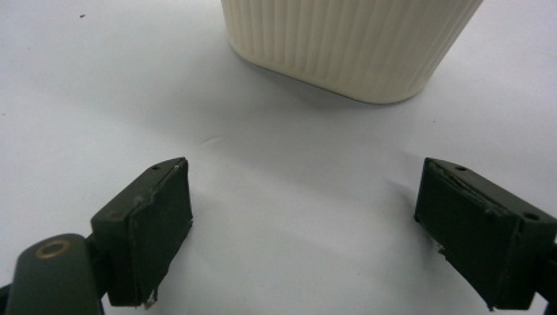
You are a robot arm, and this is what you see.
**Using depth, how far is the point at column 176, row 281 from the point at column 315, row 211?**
52 millimeters

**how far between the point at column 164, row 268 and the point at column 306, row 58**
90 millimeters

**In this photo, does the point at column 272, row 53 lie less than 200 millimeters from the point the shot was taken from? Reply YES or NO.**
YES

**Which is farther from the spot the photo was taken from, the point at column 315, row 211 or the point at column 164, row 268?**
The point at column 315, row 211

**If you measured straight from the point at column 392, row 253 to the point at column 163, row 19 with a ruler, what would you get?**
154 millimeters

